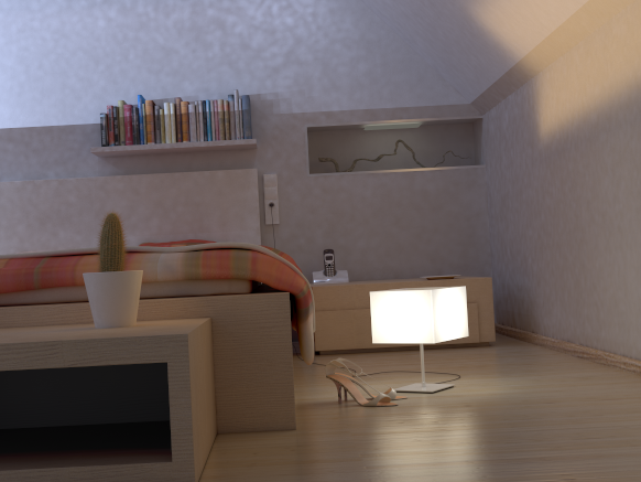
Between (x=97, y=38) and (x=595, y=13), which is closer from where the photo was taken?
(x=595, y=13)

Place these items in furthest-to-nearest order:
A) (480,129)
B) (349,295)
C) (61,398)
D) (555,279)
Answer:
(480,129) > (349,295) > (555,279) > (61,398)

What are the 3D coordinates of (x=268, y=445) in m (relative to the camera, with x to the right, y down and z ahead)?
(-0.13, 0.49, 2.36)

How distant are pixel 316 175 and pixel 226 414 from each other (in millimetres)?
3181

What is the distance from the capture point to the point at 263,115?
561 cm

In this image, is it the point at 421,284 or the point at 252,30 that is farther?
the point at 252,30

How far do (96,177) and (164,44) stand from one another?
0.86 metres

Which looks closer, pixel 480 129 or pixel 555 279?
pixel 555 279

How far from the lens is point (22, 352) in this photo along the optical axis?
1898 mm

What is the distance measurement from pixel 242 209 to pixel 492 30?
5.83 feet

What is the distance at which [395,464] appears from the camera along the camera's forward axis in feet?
6.76

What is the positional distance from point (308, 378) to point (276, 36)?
257 centimetres

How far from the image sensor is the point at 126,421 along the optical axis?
8.02 ft

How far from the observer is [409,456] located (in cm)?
215

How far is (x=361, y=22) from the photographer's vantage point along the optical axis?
565cm

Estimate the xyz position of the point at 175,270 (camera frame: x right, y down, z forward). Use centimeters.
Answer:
(-39, 8, 264)

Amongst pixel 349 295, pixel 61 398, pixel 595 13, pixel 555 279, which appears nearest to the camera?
pixel 61 398

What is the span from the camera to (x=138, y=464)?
1901 millimetres

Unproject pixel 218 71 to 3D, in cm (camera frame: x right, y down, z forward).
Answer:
(-59, -98, 561)

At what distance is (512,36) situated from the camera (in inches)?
170

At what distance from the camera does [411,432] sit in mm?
2436

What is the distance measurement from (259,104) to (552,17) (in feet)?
7.11

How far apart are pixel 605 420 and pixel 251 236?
3235 millimetres
